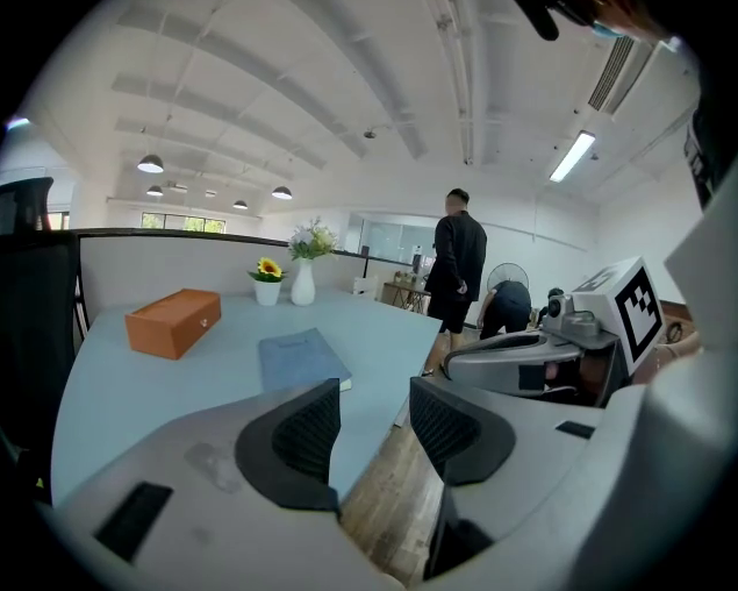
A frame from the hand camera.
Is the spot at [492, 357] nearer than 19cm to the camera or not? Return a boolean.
True

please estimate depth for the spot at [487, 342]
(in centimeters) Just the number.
14.4

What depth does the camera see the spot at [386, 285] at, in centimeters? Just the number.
215.8

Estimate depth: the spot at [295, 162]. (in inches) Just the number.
156.7

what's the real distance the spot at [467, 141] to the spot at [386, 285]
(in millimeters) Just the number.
2892

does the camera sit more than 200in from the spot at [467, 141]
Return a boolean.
False

